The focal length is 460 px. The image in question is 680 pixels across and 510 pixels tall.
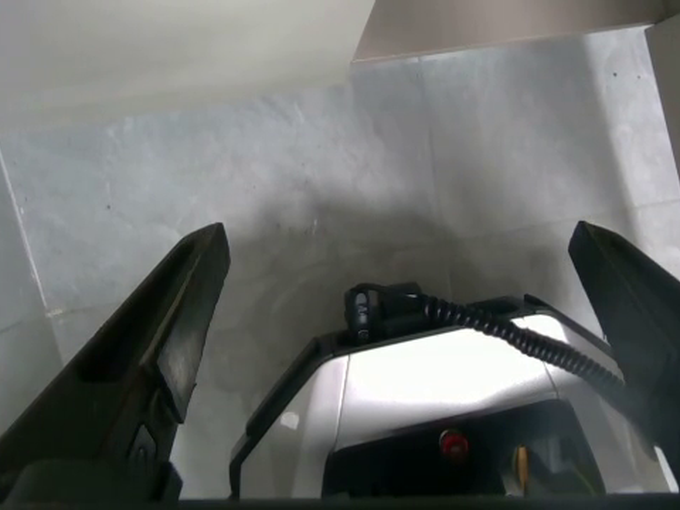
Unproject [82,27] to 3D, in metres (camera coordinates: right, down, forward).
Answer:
(-0.125, -0.111, 0.233)

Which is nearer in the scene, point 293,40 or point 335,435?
point 293,40

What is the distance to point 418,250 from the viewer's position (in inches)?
26.97

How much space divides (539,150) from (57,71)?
604mm

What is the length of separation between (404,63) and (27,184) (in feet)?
1.73

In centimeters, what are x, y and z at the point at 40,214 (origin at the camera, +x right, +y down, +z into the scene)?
(-39.6, -5.3, 63.4)

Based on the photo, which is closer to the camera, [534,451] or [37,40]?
[37,40]

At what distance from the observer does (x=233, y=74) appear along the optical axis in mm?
376

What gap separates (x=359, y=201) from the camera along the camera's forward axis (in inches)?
26.25

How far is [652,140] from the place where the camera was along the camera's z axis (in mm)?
682

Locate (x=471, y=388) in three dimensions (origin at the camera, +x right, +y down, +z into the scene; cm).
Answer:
(13.1, 13.4, 45.5)

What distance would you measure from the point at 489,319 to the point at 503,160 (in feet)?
1.06

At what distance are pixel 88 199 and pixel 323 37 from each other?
457 mm

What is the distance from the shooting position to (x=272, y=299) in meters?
0.68

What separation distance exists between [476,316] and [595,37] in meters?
0.49

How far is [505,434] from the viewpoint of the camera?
0.47m

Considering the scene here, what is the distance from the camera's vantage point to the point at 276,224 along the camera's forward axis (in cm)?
66.4

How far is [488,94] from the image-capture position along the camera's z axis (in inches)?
25.79

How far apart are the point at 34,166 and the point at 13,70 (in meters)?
0.40

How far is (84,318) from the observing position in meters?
0.66

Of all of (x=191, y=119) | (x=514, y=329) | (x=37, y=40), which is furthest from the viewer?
(x=191, y=119)

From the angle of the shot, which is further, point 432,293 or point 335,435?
point 432,293

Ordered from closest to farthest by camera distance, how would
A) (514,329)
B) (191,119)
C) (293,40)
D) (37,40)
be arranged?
(37,40) → (293,40) → (514,329) → (191,119)
